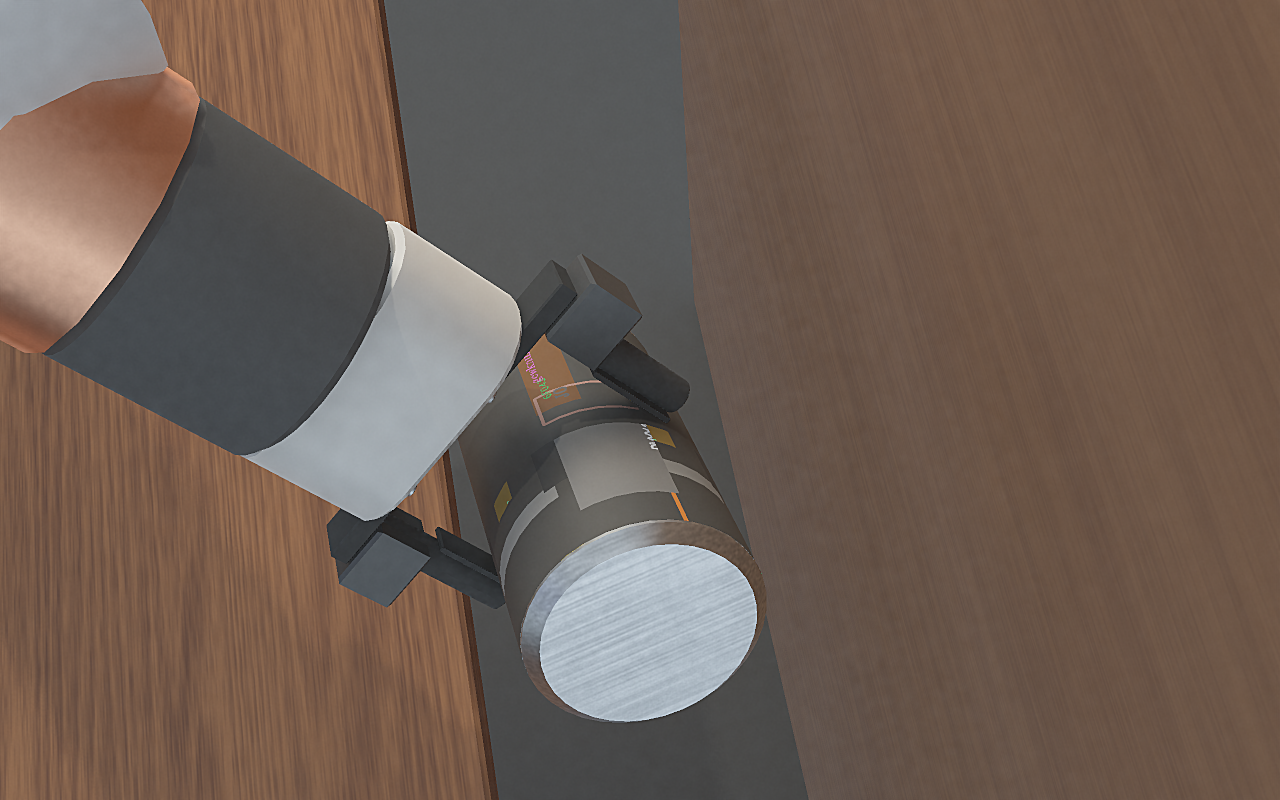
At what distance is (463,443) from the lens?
48.3 centimetres

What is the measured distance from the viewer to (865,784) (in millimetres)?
1033

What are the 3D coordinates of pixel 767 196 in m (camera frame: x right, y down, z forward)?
(0.077, -0.123, 0.964)

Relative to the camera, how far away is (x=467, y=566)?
1.506 ft

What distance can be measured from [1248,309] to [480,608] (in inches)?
51.72

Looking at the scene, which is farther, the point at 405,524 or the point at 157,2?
the point at 157,2

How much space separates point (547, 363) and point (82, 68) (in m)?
0.167

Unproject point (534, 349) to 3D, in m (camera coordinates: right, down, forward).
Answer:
(-0.031, -0.015, 0.474)

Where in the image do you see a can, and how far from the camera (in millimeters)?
(609, 544), 397 millimeters

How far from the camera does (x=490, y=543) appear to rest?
0.446 m

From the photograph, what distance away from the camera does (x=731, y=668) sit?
1.397 feet

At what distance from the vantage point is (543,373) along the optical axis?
0.463 meters

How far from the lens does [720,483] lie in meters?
1.615

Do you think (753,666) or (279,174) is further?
(753,666)

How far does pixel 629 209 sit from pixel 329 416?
4.530 feet

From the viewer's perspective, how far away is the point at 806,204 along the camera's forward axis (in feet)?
2.690

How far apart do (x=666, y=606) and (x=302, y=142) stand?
359mm

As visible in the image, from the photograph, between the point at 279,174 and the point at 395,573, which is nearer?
the point at 279,174
